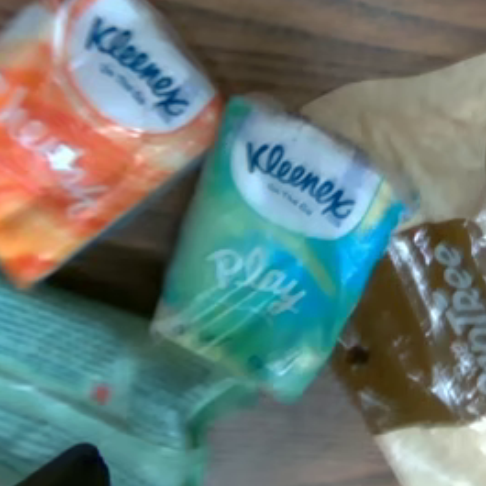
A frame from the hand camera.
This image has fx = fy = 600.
Q1. If the image were displayed upside down on a monitor, which of the orange Kleenex packet @ (77, 116) or the teal packet @ (292, 219) would a viewer see further up the screen?
A1. the teal packet

Q2. Using the usual image convention with the origin at the top-left corner, which has a smaller row index: the orange Kleenex packet @ (77, 116) or the teal packet @ (292, 219)?
A2. the orange Kleenex packet

